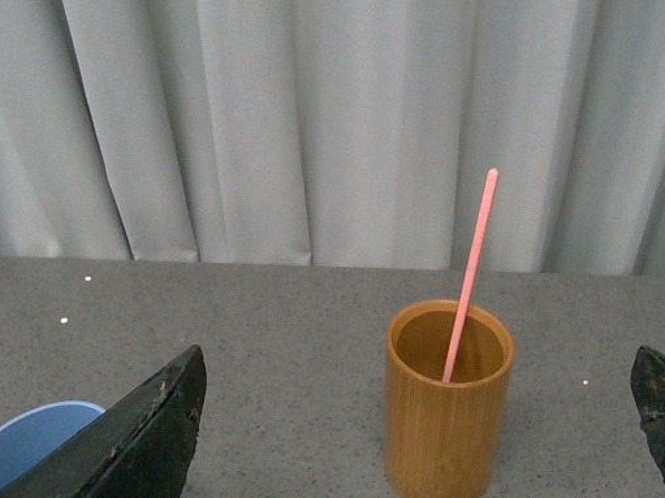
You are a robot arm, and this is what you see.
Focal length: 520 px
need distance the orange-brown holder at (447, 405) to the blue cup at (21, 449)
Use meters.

0.258 meters.

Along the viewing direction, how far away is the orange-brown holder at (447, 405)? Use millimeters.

305 millimeters.

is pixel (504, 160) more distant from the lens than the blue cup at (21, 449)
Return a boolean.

True

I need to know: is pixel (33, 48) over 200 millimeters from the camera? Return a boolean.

True

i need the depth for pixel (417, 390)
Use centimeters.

30.9 centimeters.

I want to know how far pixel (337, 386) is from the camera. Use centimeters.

47.1 centimeters.

